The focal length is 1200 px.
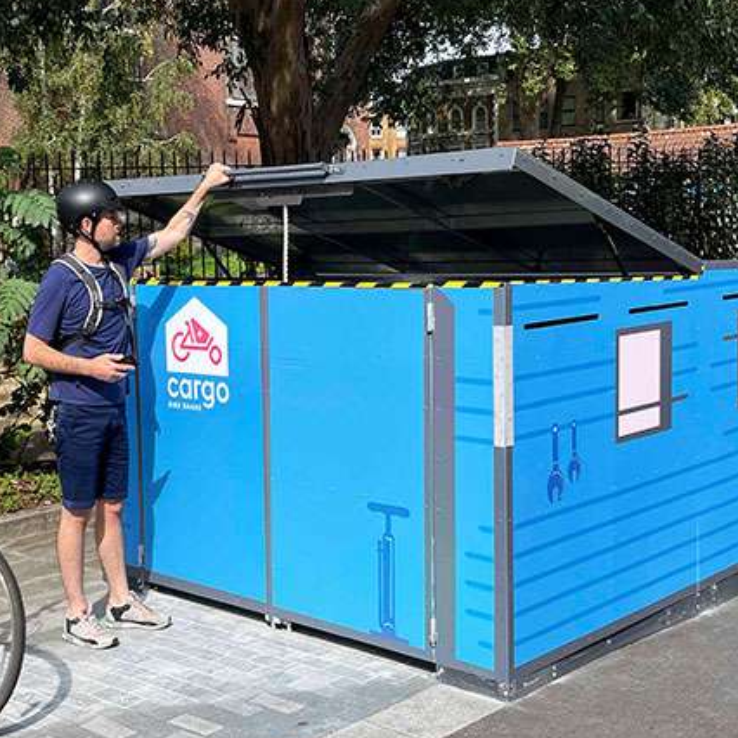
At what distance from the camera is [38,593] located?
224 inches

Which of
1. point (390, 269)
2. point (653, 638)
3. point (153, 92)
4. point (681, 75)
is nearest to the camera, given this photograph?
point (653, 638)

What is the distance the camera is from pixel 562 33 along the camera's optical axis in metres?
12.6

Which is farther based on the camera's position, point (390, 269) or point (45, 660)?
point (390, 269)

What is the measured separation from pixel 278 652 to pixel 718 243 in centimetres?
989

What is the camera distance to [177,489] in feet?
17.8

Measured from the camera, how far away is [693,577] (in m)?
5.31

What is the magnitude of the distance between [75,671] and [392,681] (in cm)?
123

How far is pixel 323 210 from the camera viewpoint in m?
5.45

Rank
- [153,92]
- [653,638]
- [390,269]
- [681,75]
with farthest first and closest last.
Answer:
[153,92], [681,75], [390,269], [653,638]

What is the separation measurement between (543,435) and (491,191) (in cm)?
98

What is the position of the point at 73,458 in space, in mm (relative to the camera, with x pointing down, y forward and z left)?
(361, 4800, 1195)

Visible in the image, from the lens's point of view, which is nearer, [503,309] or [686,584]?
[503,309]

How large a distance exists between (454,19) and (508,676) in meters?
10.6

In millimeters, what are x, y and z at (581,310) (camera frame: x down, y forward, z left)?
(-218, 4517, -794)

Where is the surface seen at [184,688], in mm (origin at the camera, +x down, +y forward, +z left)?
(1196, 4458, 690)

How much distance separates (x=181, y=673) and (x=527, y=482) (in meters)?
1.54

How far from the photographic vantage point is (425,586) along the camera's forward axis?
14.7 feet

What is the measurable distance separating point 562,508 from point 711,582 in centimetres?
132

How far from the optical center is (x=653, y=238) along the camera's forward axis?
188 inches

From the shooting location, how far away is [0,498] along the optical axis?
730 centimetres

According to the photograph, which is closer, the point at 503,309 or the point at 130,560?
the point at 503,309

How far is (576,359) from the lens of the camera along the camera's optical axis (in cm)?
450
